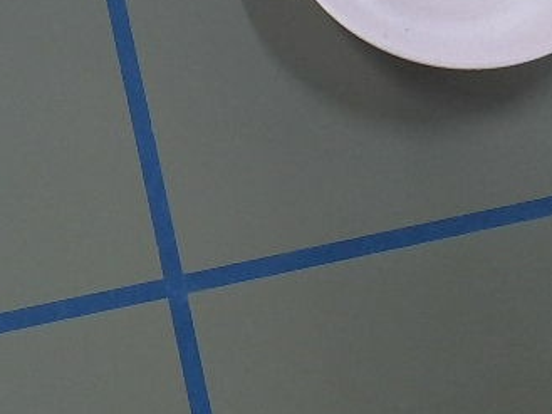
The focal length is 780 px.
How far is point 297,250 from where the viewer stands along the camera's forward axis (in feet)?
1.337

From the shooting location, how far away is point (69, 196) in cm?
40.1

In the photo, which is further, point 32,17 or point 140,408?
point 32,17

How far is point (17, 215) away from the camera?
1.303 ft

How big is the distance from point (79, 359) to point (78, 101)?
0.447 ft

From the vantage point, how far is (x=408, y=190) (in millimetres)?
419

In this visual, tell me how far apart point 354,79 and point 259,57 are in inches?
2.08

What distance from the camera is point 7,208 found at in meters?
0.397

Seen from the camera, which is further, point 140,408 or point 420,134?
point 420,134

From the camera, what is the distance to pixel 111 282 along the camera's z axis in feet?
1.298

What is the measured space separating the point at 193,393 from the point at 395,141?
170 mm

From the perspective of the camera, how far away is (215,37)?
1.392ft

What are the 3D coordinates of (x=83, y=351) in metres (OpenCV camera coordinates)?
(-0.098, 0.073, 0.388)

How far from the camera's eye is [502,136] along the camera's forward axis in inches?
16.89

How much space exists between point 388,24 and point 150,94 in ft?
0.435

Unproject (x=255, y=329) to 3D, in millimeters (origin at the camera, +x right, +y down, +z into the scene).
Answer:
(-10, 63, 398)

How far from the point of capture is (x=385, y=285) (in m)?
0.409

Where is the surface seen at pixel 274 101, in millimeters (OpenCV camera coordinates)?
(-1, -57, 421)

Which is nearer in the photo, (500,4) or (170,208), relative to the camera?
(170,208)

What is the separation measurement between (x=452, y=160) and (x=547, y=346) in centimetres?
10.8

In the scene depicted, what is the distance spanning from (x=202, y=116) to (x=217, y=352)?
0.125 metres
